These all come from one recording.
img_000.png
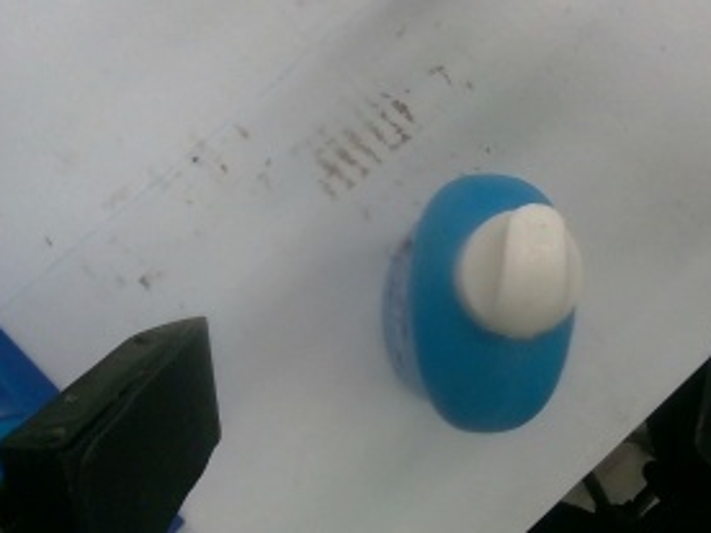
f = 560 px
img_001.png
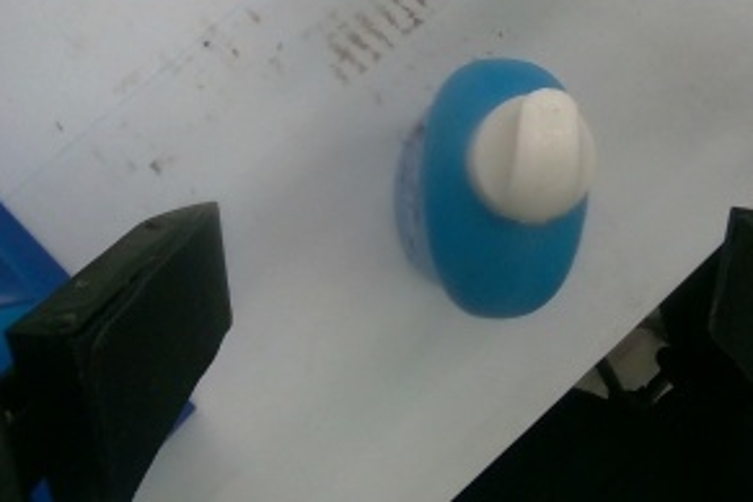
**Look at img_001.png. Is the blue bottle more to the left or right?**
right

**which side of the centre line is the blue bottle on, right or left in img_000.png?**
right

